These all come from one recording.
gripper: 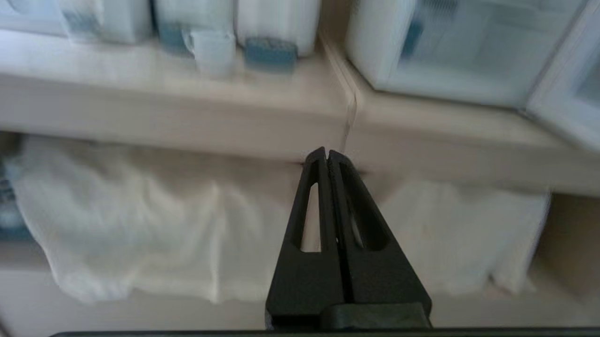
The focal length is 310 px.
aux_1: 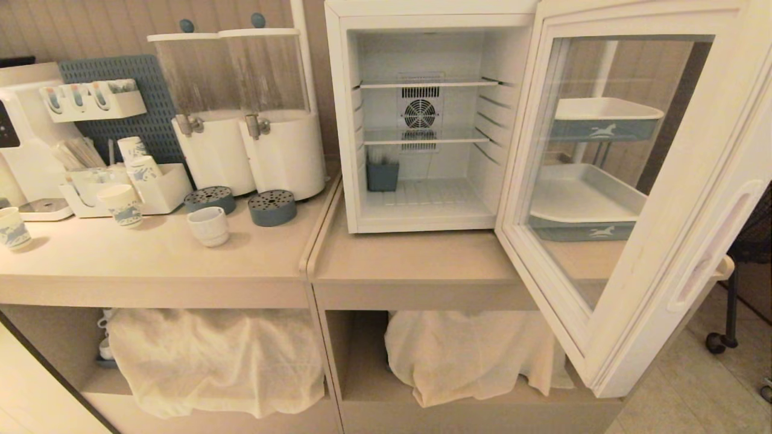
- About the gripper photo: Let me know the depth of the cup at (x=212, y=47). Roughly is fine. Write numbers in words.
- fifty-five centimetres
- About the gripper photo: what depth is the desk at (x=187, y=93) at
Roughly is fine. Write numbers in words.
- fifty centimetres
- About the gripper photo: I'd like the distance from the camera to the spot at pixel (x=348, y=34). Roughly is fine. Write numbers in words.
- eighty-five centimetres
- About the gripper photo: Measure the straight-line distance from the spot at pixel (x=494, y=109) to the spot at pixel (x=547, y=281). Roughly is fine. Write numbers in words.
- sixty-six centimetres
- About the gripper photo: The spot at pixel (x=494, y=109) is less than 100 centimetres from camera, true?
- yes
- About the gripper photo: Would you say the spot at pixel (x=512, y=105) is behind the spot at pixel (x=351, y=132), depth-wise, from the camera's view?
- yes
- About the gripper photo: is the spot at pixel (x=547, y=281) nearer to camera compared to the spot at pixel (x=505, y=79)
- no
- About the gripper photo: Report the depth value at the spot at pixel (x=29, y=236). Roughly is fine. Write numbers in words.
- seventy-nine centimetres
